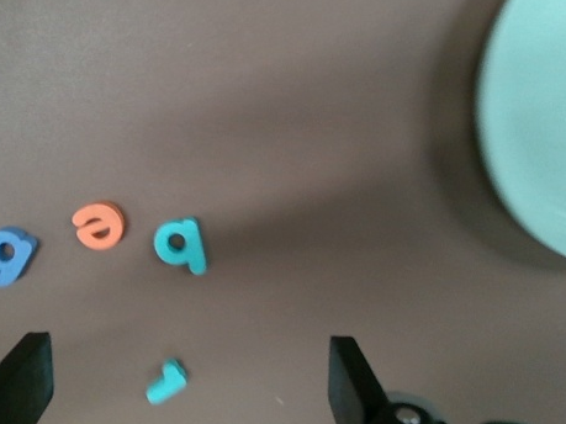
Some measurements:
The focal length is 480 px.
* **pre-approach end effector alignment for the blue plate at (x=548, y=84):** Right: 18.5 centimetres / up: 9.6 centimetres.
* **end effector approach offset of the blue plate at (x=548, y=84):** 10.1 centimetres.
